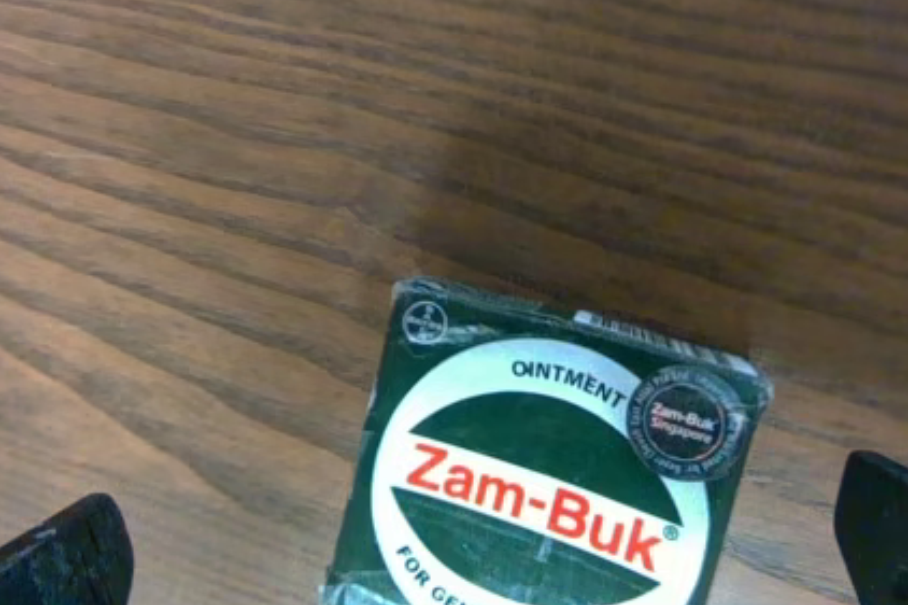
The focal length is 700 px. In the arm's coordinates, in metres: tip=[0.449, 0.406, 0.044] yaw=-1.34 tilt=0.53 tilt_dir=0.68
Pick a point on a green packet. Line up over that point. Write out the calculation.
Green packet: at (562, 423)
Spot straight below the gripper: (493, 494)
Offset right in the image ≈ 0.011 m
Offset up in the image ≈ 0.013 m
Image right, in the arm's axes = (cos(yaw), sin(yaw)) = (cos(-1.34), sin(-1.34)) = (0.229, -0.973)
Image up, in the arm's axes = (-sin(yaw), cos(yaw)) = (0.973, 0.229)
Move = offset right × image right + offset up × image up = 0.011 × (0.229, -0.973) + 0.013 × (0.973, 0.229) = (0.015, -0.008) m
Target = tip + move = (0.449, 0.406) + (0.015, -0.008) = (0.464, 0.398) m
Length of the move = √(0.015² + (-0.008)²) = 0.017 m
Lined up before moving (within 0.02 m)? 0.017 < 0.02, so yes
